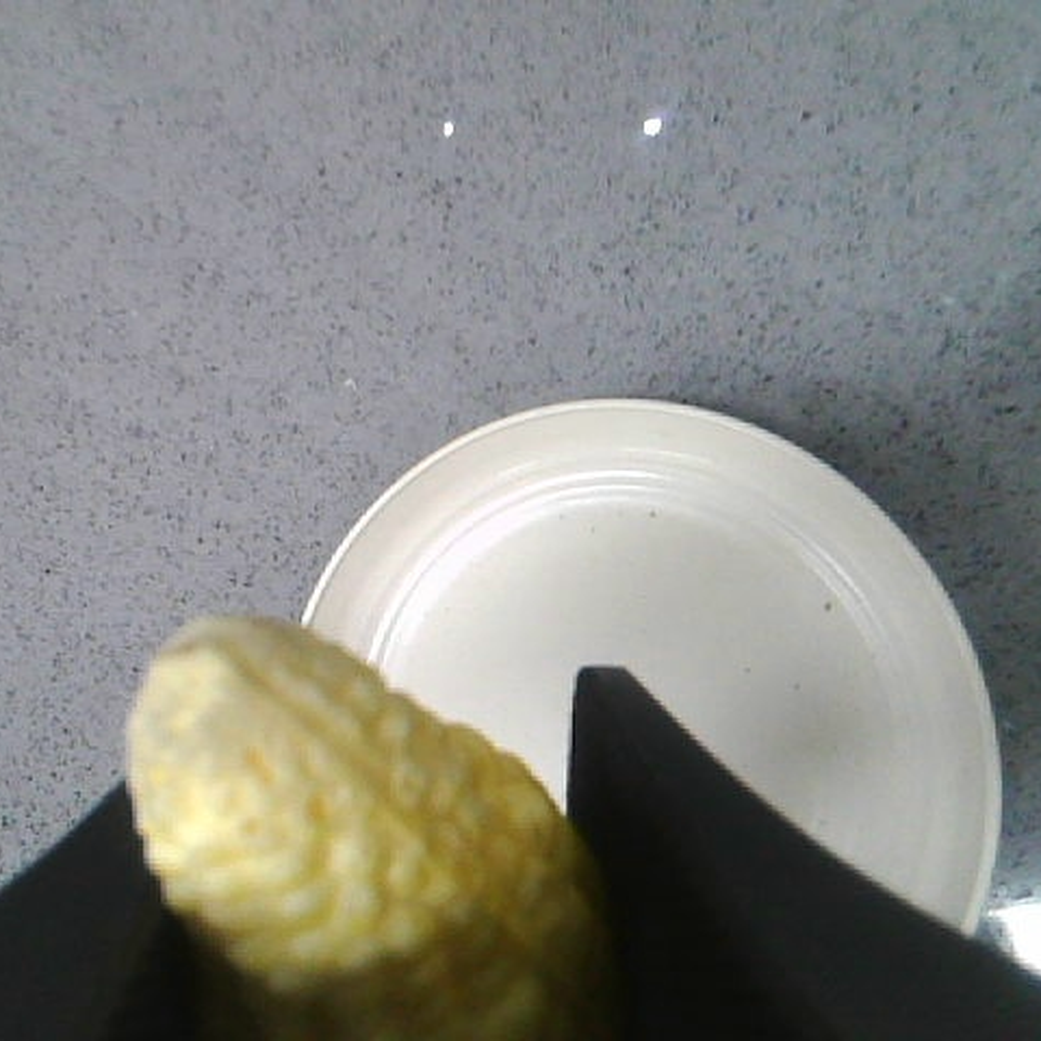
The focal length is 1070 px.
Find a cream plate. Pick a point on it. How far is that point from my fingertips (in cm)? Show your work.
Where the fingertips would meet: at (418, 741), depth ~ 12.0 cm
Cream plate: at (671, 543), depth ~ 32.0 cm
Forward = object depth - fingertip depth = 32.0 - 12.0 = 20.0 cm
Right of the fingertips ~ 7.6 cm
Down from the fingertips ~ -0.9 cm
Distance = sqrt(forward**2 + right**2 + down**2) = sqrt(20.0**2 + 7.6**2 + (-0.9)**2) = 21.4 cm
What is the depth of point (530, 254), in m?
0.372
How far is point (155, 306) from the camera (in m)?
0.433
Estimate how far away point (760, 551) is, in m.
0.308
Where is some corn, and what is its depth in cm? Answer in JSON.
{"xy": [387, 877], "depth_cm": 8.2}
